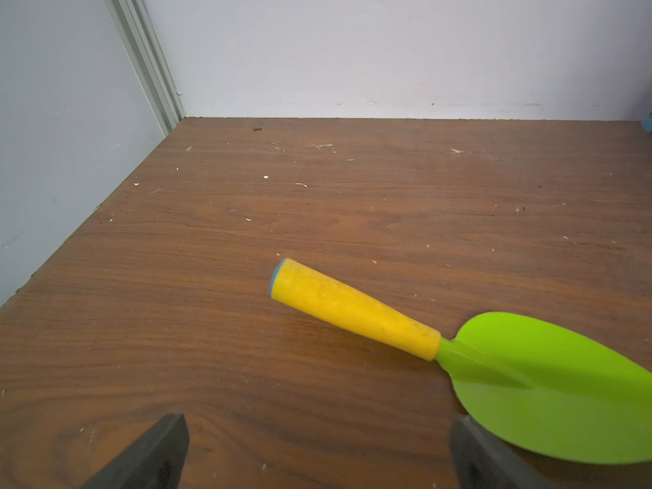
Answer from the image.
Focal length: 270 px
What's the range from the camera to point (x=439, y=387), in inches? 6.3 inches
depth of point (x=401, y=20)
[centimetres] 35.1 centimetres
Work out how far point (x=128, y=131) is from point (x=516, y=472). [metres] 0.500 metres
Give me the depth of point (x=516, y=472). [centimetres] 6.5 centimetres
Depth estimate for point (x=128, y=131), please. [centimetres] 38.6 centimetres
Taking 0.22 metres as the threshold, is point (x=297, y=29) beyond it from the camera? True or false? true
